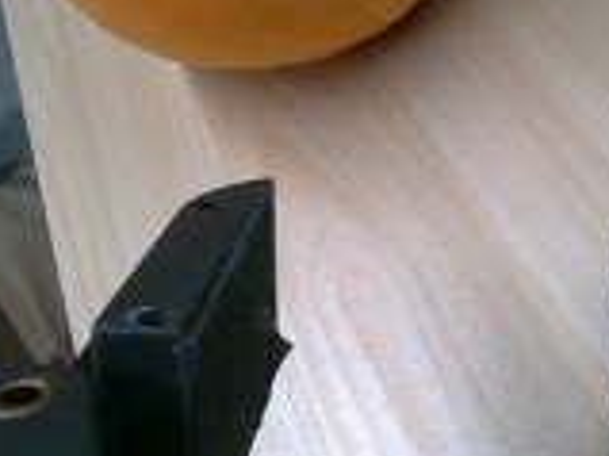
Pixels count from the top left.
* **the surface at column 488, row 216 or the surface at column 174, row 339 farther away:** the surface at column 488, row 216
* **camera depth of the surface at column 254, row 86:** 24.2 cm
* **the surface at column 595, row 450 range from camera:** 14.8 cm
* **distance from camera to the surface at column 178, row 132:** 24.6 cm
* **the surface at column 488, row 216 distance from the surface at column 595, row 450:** 5.7 cm
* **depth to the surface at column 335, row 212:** 20.4 cm
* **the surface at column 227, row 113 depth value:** 24.0 cm
